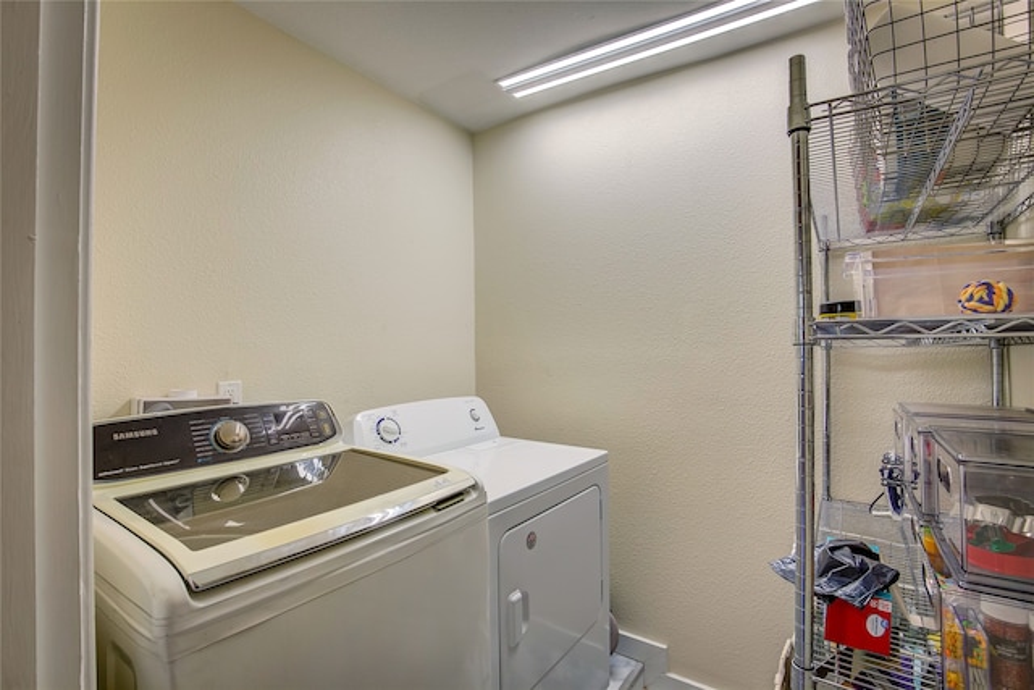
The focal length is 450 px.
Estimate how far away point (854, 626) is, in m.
0.85
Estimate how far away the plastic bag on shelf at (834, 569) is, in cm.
93.9
